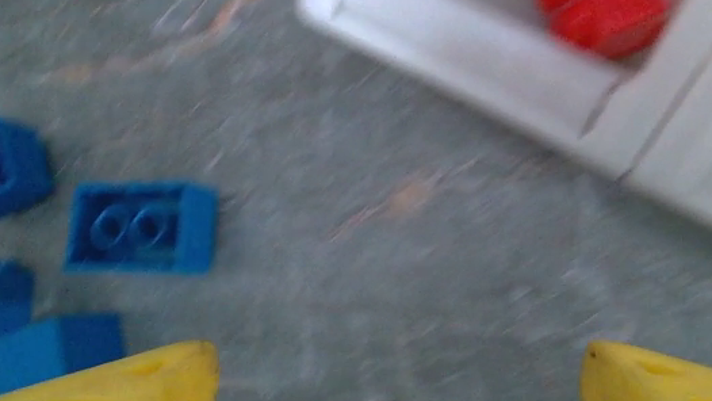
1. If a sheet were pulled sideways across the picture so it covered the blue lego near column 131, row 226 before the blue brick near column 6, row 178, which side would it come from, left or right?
right
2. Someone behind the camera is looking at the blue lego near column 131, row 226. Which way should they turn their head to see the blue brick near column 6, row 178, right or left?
left
